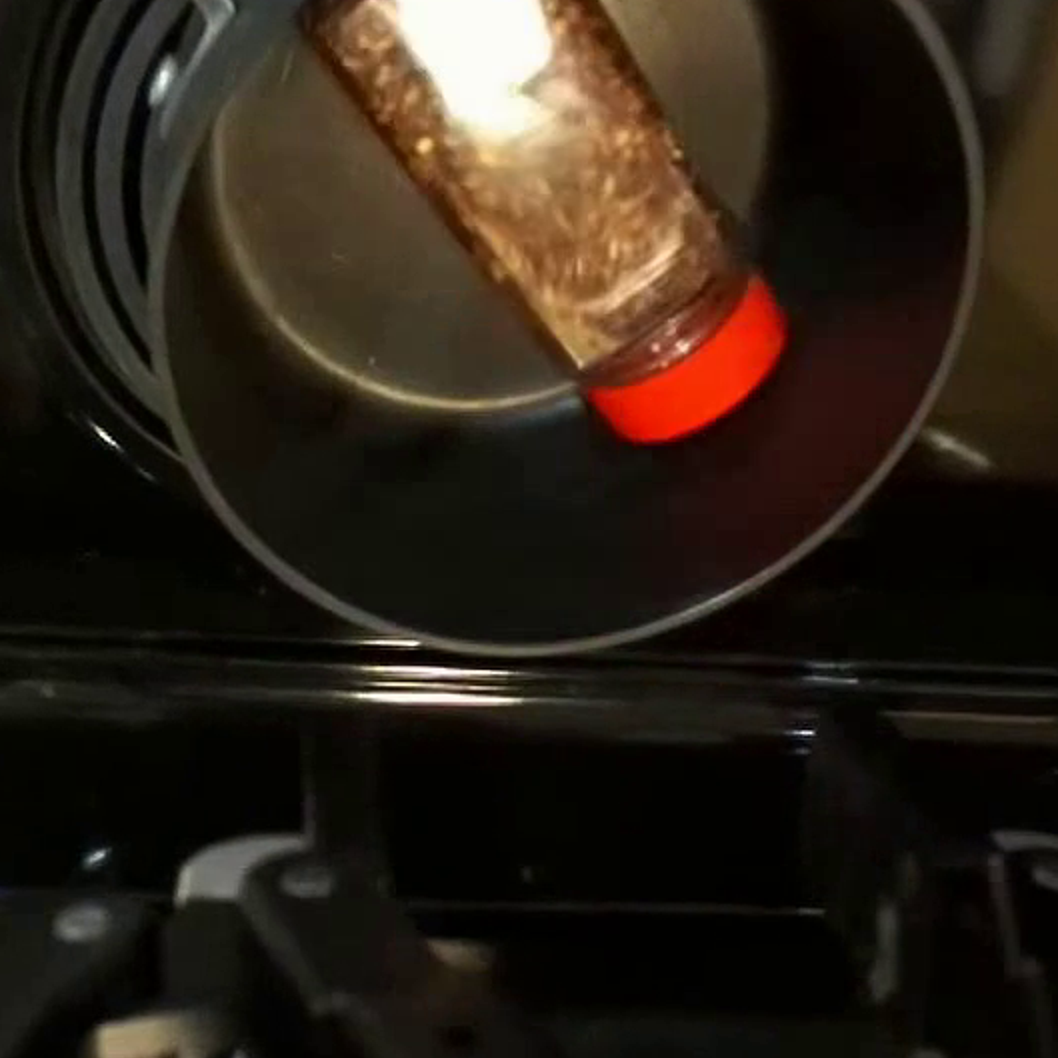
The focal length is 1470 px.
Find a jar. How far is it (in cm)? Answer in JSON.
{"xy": [461, 31], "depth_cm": 33.9}
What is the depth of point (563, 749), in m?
0.527
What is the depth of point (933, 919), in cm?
13.6
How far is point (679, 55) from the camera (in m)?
0.383
